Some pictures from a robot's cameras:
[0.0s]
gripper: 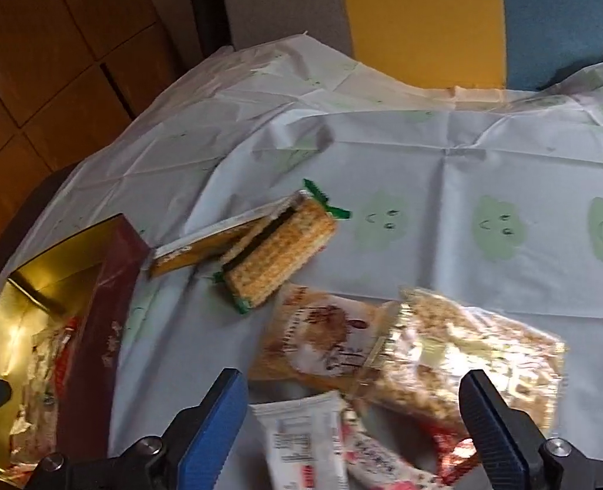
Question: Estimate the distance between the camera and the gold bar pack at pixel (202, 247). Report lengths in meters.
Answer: 0.312

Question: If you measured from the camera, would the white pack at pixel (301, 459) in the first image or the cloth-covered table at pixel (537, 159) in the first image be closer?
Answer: white pack

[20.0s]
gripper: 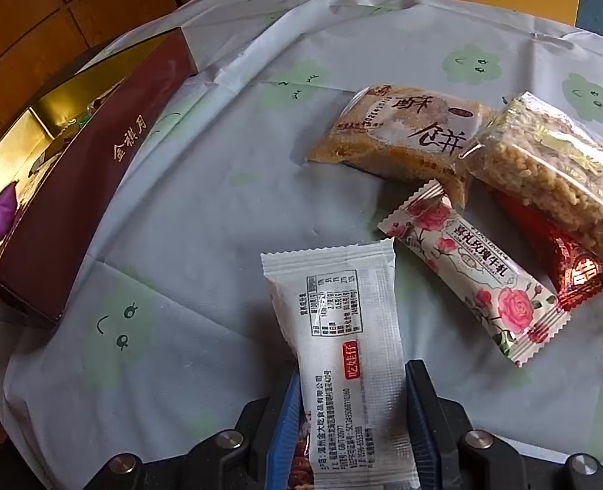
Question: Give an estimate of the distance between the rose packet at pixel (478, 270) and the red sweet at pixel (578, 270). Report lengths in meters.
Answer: 0.044

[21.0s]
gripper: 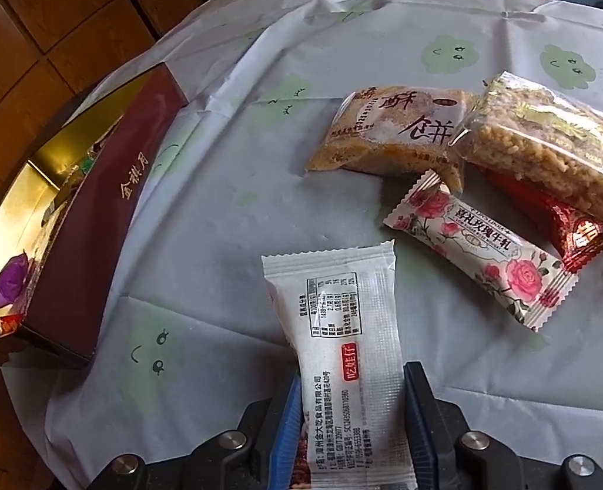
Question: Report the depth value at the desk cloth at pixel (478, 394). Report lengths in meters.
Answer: 0.108

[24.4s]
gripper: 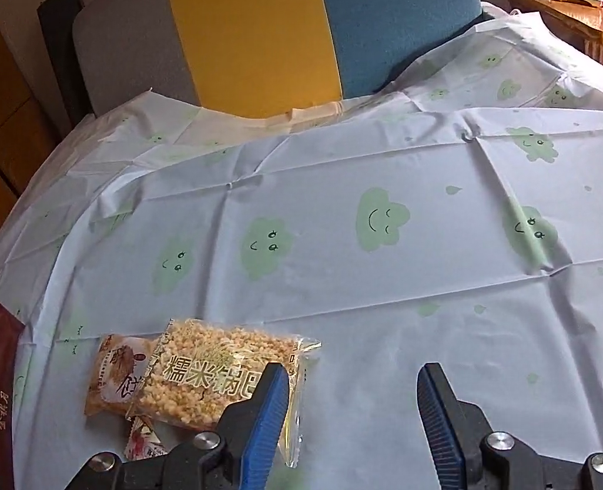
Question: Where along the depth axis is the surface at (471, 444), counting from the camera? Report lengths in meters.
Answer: 0.068

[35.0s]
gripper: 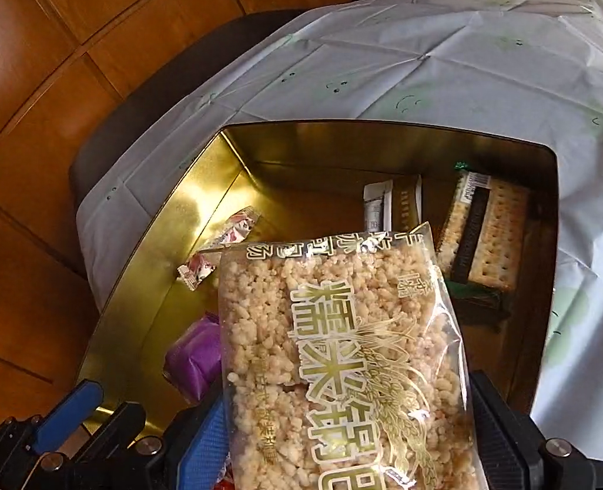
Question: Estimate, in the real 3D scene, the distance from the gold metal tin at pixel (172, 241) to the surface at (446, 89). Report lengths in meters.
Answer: 0.292

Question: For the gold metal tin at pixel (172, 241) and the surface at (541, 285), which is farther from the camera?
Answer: gold metal tin at pixel (172, 241)

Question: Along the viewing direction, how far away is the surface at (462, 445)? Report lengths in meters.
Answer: 0.084

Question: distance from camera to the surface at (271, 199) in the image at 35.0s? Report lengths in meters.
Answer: 0.314

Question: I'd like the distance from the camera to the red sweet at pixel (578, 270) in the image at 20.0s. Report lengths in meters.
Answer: 0.110

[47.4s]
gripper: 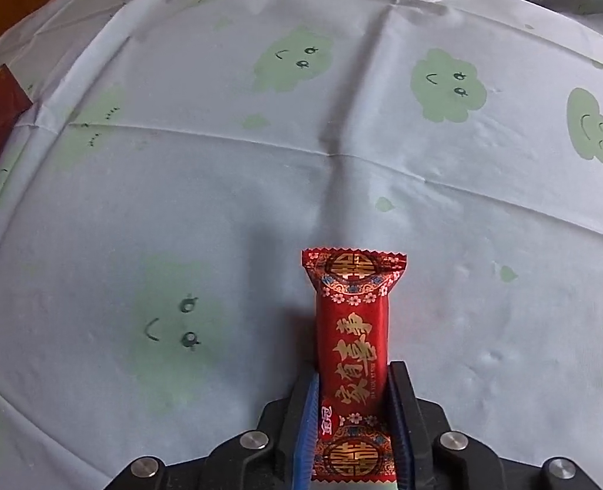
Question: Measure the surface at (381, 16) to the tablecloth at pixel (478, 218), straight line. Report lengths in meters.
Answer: 0.167

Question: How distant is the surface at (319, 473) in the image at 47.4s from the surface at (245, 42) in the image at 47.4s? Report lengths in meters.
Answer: 0.242

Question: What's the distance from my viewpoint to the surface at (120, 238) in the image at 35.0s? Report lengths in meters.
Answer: 0.383

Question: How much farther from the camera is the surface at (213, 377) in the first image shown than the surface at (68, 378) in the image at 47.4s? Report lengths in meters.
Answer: 0.105

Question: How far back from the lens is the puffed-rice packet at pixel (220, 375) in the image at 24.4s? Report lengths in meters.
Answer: 0.202

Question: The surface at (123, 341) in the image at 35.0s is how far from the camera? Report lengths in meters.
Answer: 0.263

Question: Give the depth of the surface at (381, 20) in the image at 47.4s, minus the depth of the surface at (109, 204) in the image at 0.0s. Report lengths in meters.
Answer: -0.281

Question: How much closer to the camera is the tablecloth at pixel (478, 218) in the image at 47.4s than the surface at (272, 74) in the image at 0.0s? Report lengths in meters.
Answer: 0.474

